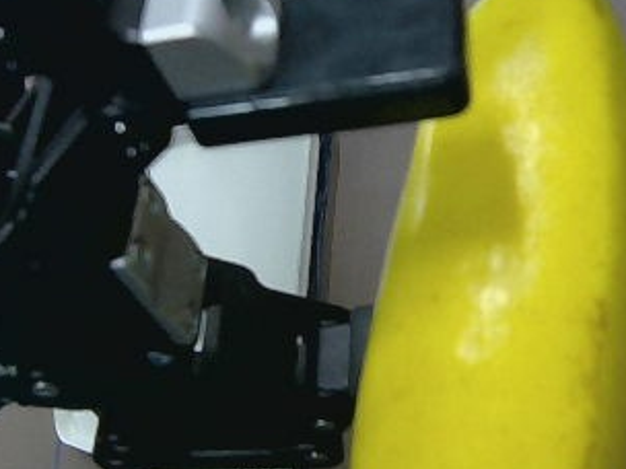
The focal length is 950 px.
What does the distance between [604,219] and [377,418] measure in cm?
4.3

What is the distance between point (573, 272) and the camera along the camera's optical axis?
12.6 cm

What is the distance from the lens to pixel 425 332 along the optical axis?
0.441 feet

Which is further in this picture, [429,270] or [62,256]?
[62,256]

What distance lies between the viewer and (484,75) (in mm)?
147

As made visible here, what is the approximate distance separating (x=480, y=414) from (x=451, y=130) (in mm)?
45

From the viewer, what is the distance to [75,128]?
0.147 metres

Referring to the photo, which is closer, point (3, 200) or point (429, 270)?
point (429, 270)

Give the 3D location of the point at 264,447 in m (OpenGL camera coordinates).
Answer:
(-0.013, -0.060, -0.269)

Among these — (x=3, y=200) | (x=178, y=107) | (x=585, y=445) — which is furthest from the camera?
(x=3, y=200)

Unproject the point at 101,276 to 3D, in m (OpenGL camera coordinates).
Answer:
(-0.041, -0.008, -0.187)

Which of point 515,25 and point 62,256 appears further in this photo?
point 62,256

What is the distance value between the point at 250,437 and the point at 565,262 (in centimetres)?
15.6

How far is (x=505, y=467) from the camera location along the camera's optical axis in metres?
0.121

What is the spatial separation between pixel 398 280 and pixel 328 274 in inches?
17.28

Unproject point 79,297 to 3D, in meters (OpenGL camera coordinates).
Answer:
(-0.046, -0.012, -0.193)

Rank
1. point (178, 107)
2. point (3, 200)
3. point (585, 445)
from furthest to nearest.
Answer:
point (3, 200), point (178, 107), point (585, 445)

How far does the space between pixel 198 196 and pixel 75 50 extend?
0.603m

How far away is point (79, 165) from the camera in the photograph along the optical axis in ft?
0.510

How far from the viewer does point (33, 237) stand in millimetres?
169

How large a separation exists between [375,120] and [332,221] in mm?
448

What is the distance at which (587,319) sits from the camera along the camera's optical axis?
12.4cm

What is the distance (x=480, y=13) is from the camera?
15.8 centimetres
